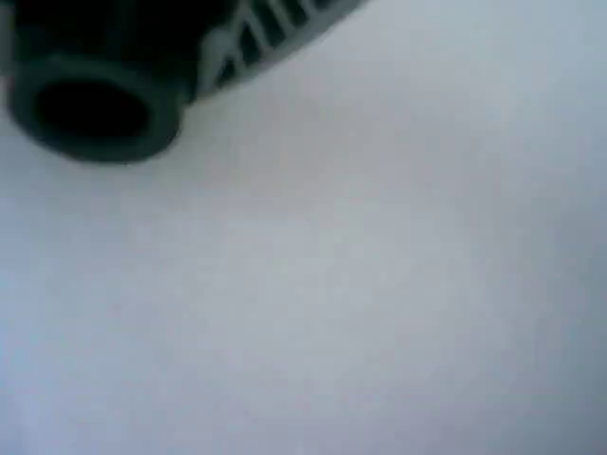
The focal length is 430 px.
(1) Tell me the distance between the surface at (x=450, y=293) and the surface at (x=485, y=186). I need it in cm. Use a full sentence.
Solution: The surface at (x=485, y=186) lies at a distance from the surface at (x=450, y=293) of about 4 centimetres.
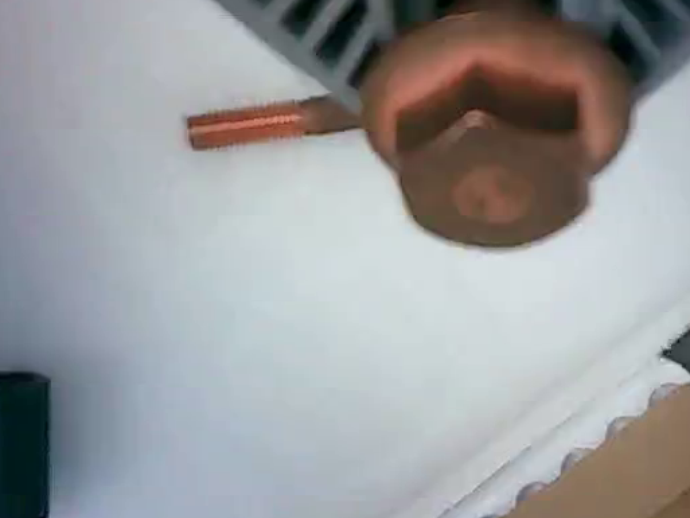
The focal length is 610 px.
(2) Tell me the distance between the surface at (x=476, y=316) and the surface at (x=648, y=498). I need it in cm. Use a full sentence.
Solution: The surface at (x=648, y=498) lies at a distance from the surface at (x=476, y=316) of about 11 centimetres.
